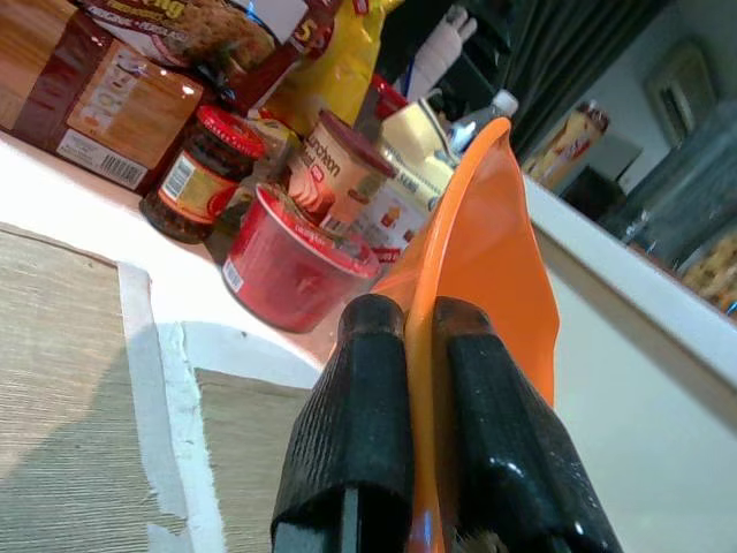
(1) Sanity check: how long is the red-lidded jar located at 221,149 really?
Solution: It comes to about 11.9cm.
